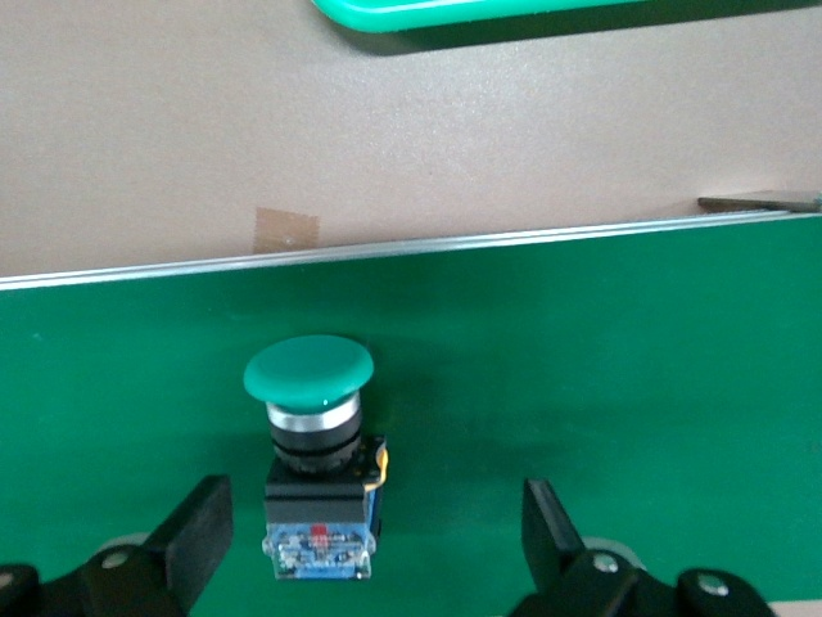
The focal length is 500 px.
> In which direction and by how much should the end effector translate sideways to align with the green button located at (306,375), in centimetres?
left 2.2 centimetres
